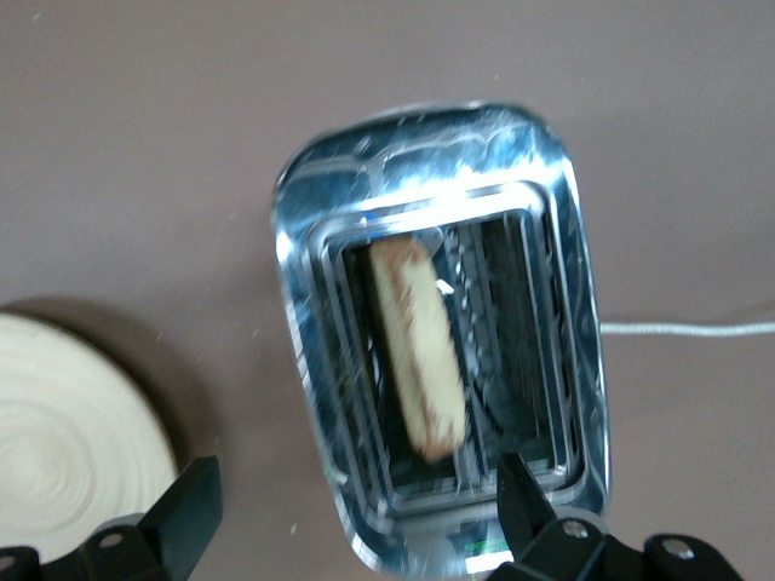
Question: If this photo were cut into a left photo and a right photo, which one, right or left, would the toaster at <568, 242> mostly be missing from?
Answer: left

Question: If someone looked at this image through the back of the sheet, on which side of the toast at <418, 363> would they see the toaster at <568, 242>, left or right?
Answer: left

